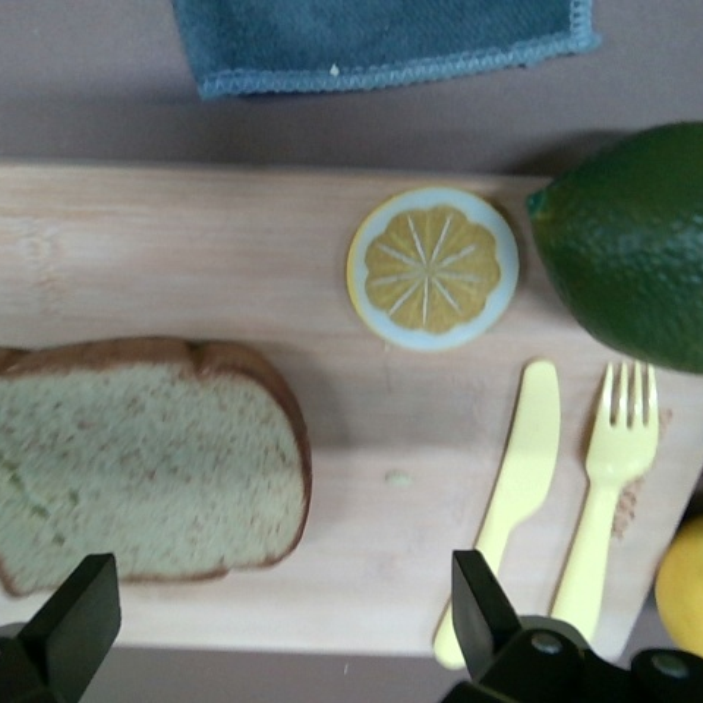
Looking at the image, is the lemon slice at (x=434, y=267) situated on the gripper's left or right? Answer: right
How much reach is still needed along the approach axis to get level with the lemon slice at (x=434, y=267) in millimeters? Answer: 39 mm
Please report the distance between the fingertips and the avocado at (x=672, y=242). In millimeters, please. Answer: 131 mm
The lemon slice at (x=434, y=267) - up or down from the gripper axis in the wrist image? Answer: up
